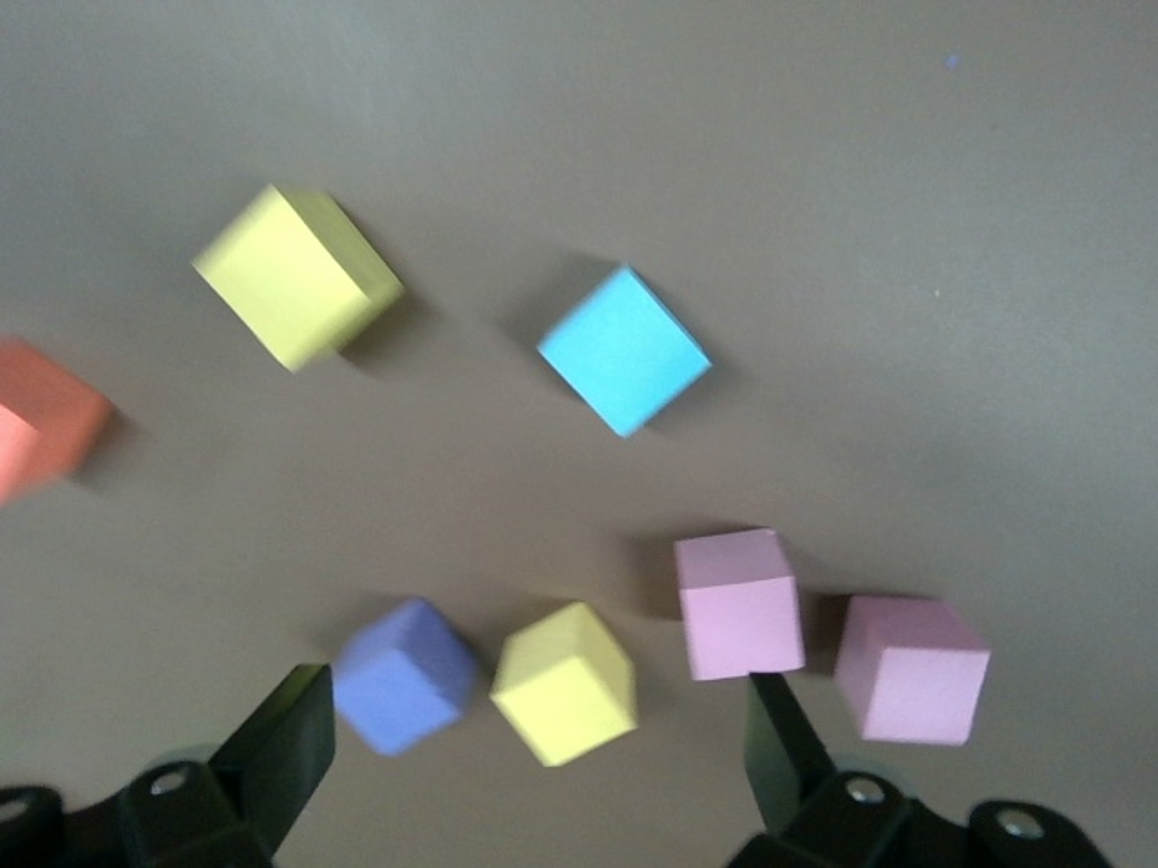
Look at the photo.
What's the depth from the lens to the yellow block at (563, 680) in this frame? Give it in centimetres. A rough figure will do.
40 centimetres
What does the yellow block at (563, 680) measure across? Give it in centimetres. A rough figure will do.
9 centimetres
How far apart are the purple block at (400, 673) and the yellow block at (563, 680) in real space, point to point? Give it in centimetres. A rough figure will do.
10 centimetres
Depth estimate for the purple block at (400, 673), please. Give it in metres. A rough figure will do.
0.41 metres
